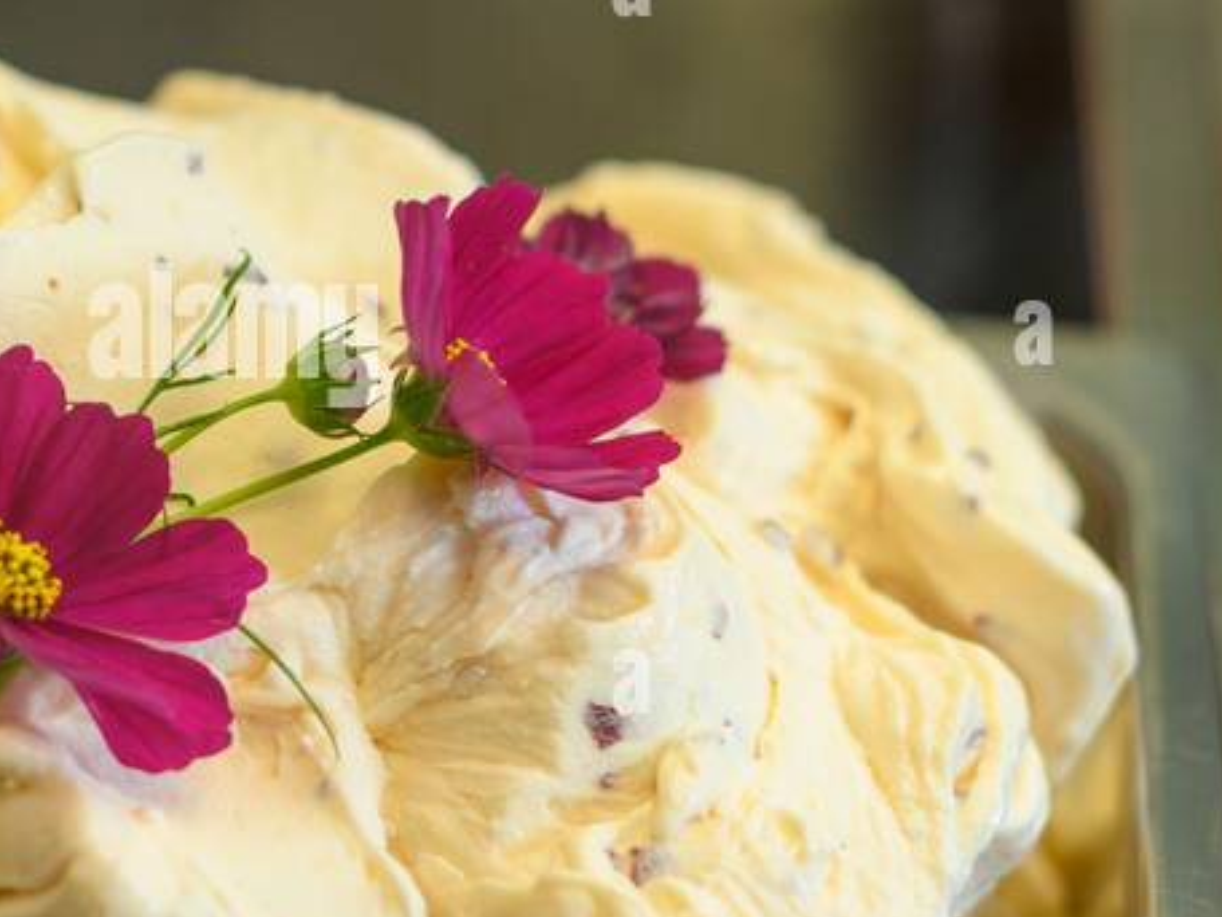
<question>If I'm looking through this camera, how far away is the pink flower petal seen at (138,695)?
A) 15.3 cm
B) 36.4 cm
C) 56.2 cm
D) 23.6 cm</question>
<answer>C</answer>
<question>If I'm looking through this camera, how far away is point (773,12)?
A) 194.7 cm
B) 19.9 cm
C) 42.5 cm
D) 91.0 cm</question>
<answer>D</answer>
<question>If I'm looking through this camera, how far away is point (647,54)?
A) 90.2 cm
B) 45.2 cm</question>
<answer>A</answer>
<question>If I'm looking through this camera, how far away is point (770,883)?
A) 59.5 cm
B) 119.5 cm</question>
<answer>A</answer>
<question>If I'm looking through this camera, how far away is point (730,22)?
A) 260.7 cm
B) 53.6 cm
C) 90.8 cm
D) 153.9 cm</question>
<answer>C</answer>
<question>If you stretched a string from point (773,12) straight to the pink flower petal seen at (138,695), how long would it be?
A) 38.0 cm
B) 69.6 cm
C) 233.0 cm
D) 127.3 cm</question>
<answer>A</answer>
